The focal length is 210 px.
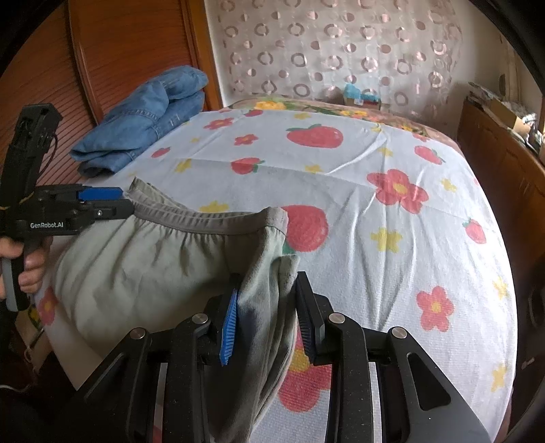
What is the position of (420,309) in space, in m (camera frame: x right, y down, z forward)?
(0.098, 0.053, 0.100)

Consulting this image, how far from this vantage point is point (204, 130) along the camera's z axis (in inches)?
12.49

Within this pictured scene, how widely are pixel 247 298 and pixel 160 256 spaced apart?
0.276ft

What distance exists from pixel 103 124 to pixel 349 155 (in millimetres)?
390

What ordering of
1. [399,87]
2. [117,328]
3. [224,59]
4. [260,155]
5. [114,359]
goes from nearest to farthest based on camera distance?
[114,359]
[117,328]
[260,155]
[399,87]
[224,59]

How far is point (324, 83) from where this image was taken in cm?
154.4

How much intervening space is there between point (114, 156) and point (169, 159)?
4.16 inches

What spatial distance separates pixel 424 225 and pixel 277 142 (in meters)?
0.196

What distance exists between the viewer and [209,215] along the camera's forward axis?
0.488ft

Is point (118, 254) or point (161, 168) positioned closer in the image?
point (118, 254)

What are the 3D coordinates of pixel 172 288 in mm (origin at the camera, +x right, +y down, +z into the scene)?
(-63, 42, 126)

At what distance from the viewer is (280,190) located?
18.8 centimetres

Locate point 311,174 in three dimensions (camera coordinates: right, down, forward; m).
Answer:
(0.044, -0.051, 0.200)

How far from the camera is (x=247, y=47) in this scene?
1467 millimetres

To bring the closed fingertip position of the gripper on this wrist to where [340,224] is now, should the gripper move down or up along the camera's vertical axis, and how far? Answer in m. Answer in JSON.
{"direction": "up", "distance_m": 0.038}

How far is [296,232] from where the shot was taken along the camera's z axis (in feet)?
0.505

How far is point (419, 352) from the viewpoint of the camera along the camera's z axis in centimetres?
4.9

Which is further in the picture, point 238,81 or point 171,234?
point 238,81

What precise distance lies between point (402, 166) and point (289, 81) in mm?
1941

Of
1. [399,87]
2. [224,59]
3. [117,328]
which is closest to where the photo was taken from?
[117,328]

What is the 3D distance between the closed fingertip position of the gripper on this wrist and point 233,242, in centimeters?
3.5

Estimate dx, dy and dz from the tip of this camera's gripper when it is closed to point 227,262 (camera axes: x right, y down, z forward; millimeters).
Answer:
(-26, -13, 2)

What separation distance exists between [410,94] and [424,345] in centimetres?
202.1

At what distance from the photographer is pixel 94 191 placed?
0.179 meters

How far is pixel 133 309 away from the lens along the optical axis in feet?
0.387

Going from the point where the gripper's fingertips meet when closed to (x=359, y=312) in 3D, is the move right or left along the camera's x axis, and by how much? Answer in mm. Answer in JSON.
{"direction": "right", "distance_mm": 53}

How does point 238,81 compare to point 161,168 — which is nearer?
point 161,168
